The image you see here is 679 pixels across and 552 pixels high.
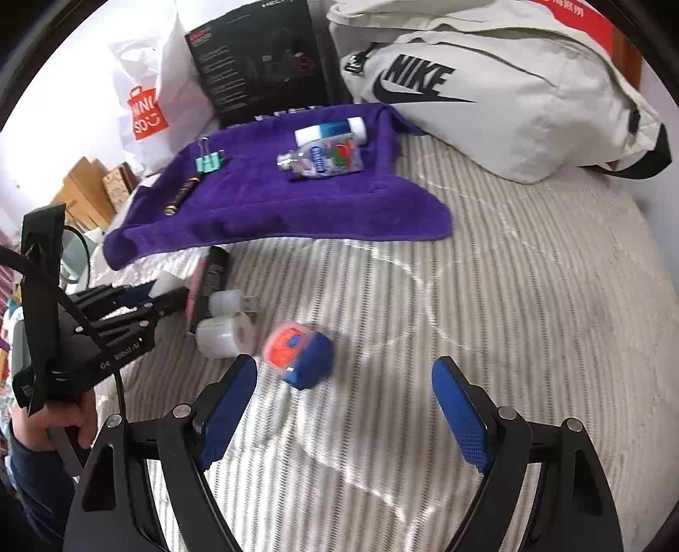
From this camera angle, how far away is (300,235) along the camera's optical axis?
0.690 feet

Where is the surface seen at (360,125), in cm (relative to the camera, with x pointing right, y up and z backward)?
(1.7, 17.9, -24.6)

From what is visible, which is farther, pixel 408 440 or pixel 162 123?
pixel 162 123

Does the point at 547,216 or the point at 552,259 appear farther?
the point at 547,216

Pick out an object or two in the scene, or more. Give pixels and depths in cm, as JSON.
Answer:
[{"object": "roll", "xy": [225, 335], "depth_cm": 14.9}, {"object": "jar", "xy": [299, 354], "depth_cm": 14.2}]

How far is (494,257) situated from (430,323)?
77 millimetres

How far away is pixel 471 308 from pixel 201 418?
0.527 feet

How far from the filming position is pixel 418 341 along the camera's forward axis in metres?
0.15

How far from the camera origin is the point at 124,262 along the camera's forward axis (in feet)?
0.83

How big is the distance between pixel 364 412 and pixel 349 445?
0.02m

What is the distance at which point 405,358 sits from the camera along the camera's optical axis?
0.494 ft

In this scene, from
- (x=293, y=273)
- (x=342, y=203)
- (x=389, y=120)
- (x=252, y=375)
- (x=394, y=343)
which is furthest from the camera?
(x=389, y=120)

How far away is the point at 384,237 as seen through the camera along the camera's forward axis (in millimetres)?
194

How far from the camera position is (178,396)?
0.16 meters

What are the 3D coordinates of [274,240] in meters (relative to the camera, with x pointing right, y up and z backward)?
(-0.061, 0.042, -0.219)

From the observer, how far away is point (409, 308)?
167 mm

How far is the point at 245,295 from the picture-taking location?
196mm

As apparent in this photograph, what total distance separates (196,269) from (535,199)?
33.1 centimetres
